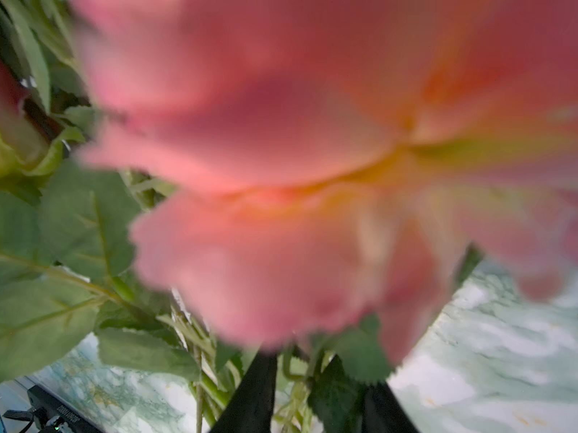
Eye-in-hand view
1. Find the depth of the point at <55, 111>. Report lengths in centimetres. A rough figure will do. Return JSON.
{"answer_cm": 11}
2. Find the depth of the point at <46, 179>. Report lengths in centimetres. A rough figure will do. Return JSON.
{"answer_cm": 11}
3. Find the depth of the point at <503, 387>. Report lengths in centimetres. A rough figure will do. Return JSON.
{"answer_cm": 12}
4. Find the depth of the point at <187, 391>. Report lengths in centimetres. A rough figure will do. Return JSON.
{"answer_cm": 23}
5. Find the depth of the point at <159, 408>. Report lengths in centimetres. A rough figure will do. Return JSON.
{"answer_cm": 26}
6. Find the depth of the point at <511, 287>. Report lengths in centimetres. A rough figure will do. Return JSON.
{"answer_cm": 11}
